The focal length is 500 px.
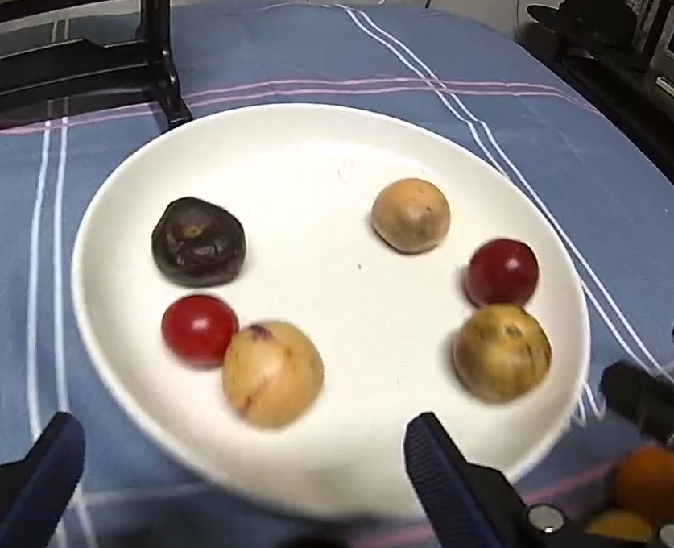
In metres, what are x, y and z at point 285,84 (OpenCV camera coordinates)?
(-0.036, -0.149, 0.368)

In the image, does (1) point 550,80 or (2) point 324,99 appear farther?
(1) point 550,80

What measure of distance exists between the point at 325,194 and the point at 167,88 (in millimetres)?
129

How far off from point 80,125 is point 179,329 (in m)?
0.224

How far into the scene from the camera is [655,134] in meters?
0.871

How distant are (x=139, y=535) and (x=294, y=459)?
0.067 metres

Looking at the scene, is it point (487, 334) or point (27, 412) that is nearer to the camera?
point (27, 412)

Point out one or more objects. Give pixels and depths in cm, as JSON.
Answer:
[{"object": "white plate", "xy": [290, 153], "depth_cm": 29.9}]

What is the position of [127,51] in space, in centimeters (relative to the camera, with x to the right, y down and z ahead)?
(-14.2, -16.0, 30.3)

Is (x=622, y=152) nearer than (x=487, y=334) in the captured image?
No

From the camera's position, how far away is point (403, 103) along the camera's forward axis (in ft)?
1.221

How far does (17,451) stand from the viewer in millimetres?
160

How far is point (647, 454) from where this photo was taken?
0.623 feet

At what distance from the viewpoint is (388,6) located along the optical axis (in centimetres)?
52.7

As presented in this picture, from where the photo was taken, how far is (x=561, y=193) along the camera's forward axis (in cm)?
33.8

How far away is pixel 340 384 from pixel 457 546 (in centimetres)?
13.2

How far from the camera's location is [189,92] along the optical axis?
0.348m

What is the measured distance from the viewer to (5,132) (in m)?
0.294
